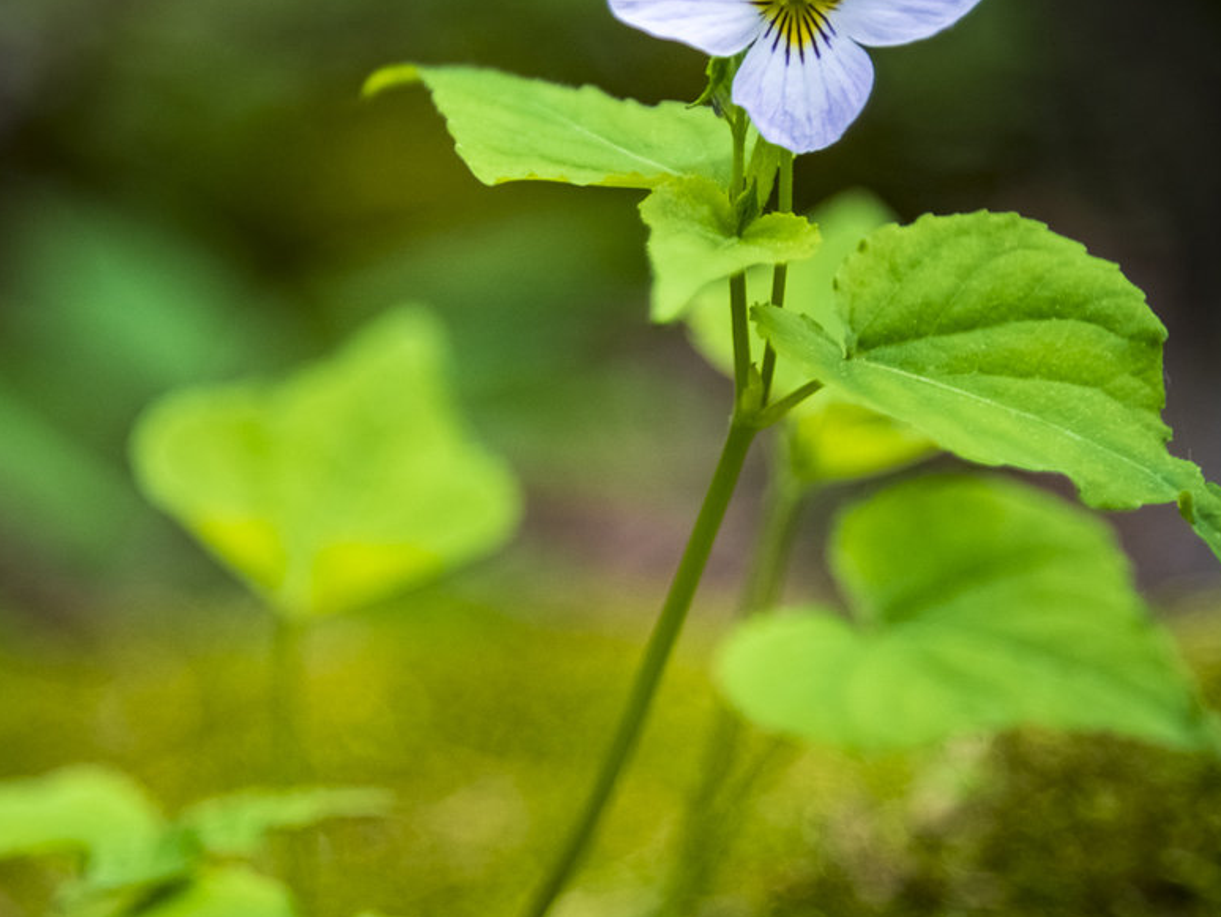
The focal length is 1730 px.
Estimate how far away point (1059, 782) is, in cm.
16.5
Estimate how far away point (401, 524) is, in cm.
16.0
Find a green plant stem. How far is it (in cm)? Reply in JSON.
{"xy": [612, 755], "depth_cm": 12.2}
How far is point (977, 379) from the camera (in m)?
0.104
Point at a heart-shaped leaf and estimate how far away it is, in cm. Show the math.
Location: (966, 630)
Edges: (726, 643), (1163, 630)
Size in the image = sqrt((1163 - 726)**2 + (643 - 630)**2) = 437 px
Physical size ~ 3.3 cm
Depth = focal length * physical size / size in the image = 1730 * 3.3 / 437 = 13.1 cm
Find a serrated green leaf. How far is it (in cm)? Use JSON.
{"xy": [1015, 365], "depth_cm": 10.4}
